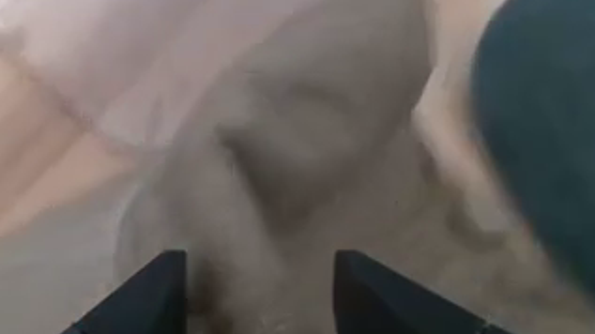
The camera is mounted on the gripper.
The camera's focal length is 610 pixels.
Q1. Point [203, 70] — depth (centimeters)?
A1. 21.8 cm

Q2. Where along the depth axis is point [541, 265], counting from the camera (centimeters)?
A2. 20.3 cm

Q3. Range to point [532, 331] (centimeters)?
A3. 18.2 cm

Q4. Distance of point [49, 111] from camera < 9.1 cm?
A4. nope

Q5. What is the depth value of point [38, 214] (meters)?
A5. 0.166 m

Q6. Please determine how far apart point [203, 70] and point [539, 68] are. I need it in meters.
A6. 0.115 m

